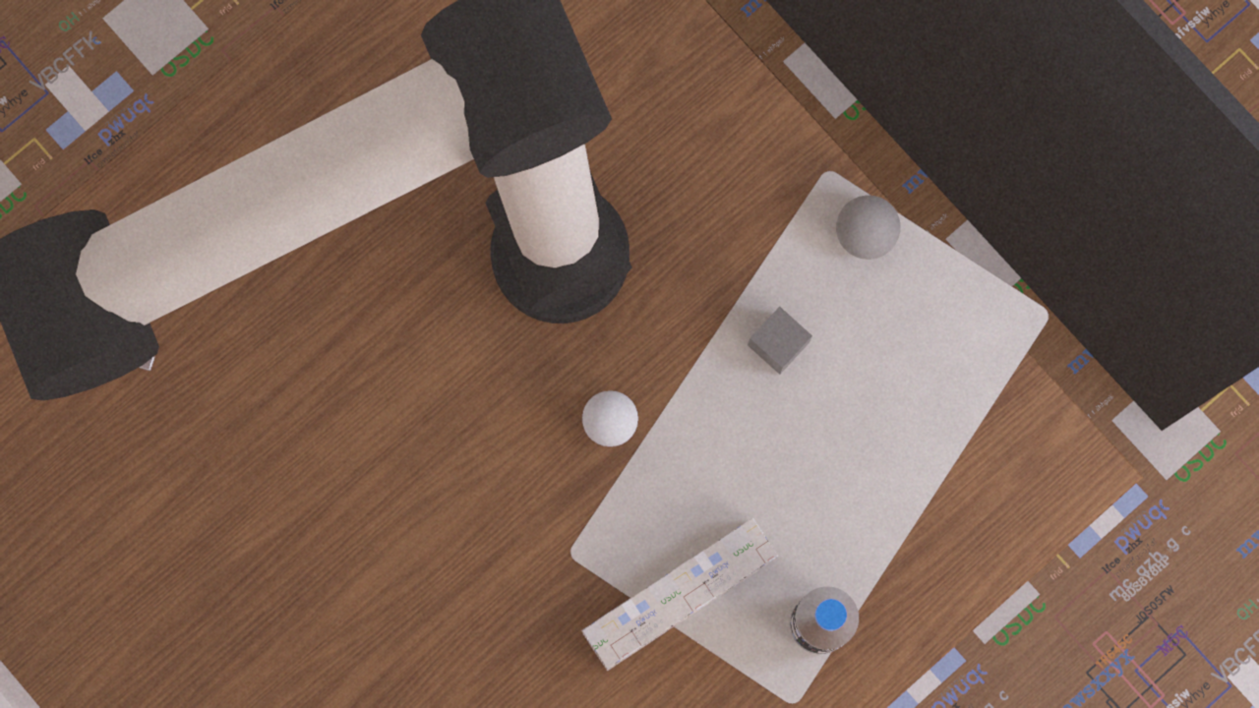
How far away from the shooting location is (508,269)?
109.60 inches

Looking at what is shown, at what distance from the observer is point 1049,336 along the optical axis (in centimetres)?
374.2

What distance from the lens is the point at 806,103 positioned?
3793 millimetres

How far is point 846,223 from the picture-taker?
9.095 ft

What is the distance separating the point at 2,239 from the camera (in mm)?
2138

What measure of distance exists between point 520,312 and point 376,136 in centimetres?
75.8

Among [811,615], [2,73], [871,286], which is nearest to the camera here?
[811,615]

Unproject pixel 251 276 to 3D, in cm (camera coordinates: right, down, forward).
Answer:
(-39.4, -8.1, 281.6)

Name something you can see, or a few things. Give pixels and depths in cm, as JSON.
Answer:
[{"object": "bottle", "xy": [823, 619], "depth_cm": 261.4}, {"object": "ball", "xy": [610, 418], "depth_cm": 273.8}]

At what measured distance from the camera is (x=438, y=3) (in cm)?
286.6

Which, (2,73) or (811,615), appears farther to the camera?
(2,73)

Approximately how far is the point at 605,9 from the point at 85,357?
92.6 cm

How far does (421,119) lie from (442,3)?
0.829 m

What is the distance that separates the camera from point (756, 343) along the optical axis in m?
2.762

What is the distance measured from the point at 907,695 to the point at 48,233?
5.997 feet

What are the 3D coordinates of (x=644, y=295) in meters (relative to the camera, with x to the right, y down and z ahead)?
(0.016, -0.061, 2.816)

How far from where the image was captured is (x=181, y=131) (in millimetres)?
2841
